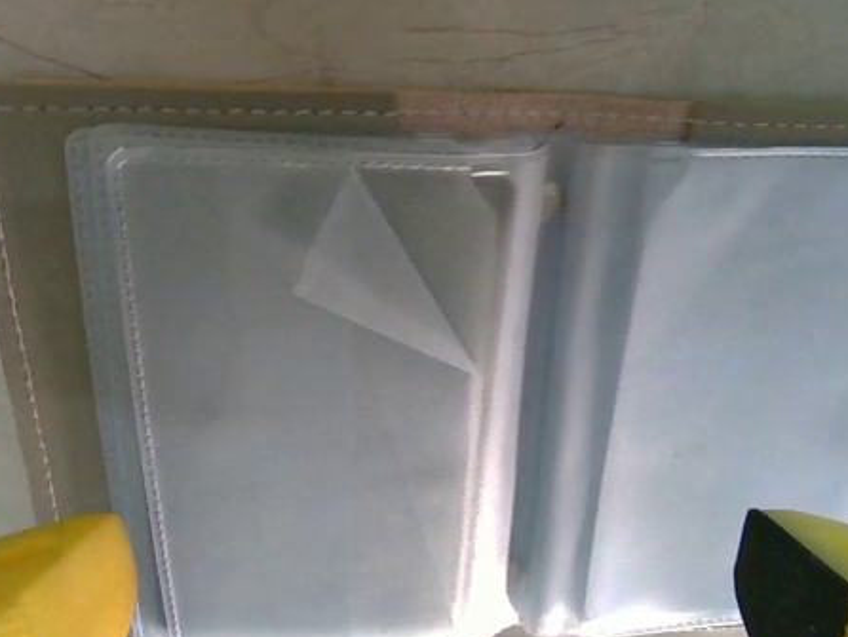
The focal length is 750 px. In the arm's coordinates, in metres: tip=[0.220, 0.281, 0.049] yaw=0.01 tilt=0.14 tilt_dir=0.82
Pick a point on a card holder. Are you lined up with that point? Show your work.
Card holder: pixel (491, 404)
Where the gripper would land: (418, 431)
Offset right in the picture: about 0.012 m
Offset up in the picture: about 0.005 m
Picture right, in the arm's axes = (cos(yaw), sin(yaw)) = (cos(0.01), sin(0.01)) = (1.000, 0.010)
Picture up, in the arm's axes = (-sin(yaw), cos(yaw)) = (-0.010, 1.000)
Move = offset right * picture right + offset up * picture up = 0.012 * (1.000, 0.010) + 0.005 * (-0.010, 1.000) = (0.012, 0.005) m
New position = tip + move = (0.220, 0.281) + (0.012, 0.005) = (0.232, 0.286) m
Length of the move = sqrt(0.012^2 + 0.005^2) = 0.013 m
Lined up (within 0.02 m)? 0.013 < 0.02, so yes
